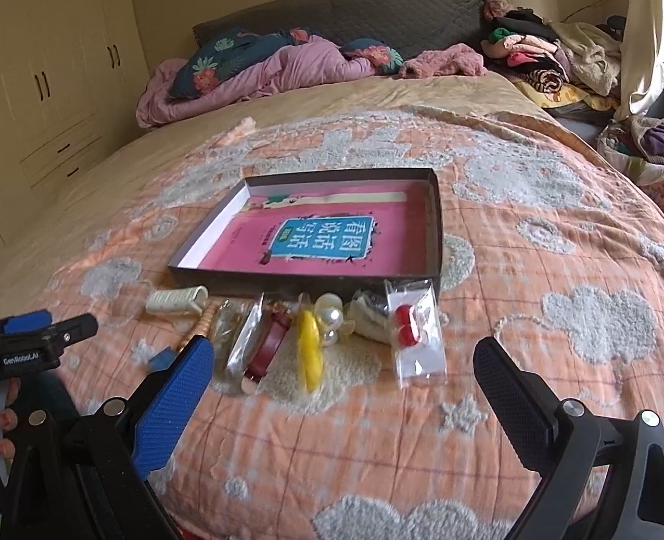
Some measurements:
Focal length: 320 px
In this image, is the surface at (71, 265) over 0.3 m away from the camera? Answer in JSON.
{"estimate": true}
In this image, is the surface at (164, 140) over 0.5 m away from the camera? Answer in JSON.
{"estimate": true}
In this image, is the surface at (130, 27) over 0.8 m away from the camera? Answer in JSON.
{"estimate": true}
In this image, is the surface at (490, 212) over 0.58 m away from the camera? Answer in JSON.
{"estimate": false}
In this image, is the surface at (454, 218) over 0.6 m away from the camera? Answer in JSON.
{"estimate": false}
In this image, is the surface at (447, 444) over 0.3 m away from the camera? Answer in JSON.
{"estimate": false}
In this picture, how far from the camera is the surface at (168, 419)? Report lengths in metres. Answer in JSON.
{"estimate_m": 0.078}
